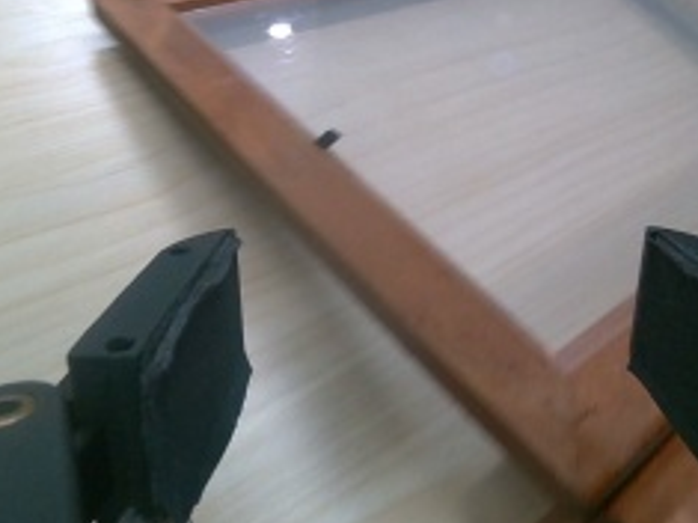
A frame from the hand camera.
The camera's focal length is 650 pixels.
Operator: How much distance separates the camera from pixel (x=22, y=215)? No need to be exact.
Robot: 17 cm
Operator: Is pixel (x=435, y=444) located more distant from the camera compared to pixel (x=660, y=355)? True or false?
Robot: true
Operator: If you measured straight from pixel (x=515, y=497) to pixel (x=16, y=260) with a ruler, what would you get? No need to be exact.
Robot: 13 cm
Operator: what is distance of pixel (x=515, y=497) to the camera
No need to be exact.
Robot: 16 cm
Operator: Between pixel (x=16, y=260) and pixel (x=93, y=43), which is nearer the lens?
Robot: pixel (x=16, y=260)
